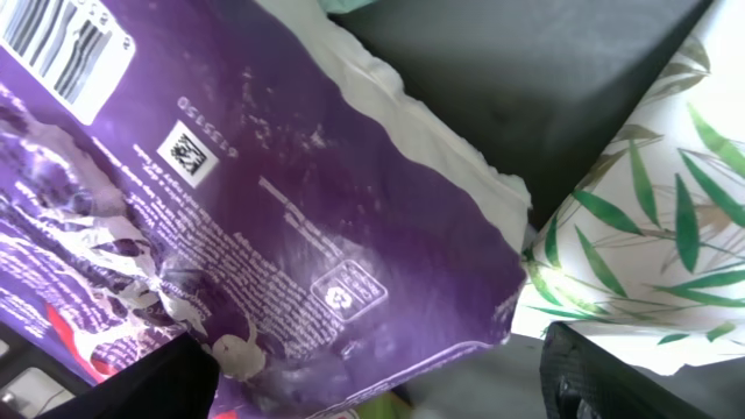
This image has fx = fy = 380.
Tell me which is closer to the gripper's fingertips, the white leaf-printed pack seen at <652, 233> or the glossy purple foil snack packet seen at <291, 210>.
Answer: glossy purple foil snack packet
Is the gripper to the right or left of the striped barcode seen at <64, 47> in the image?
Answer: right
Which vertical image direction gets the gripper lined up with the striped barcode seen at <64, 47>?
Answer: up
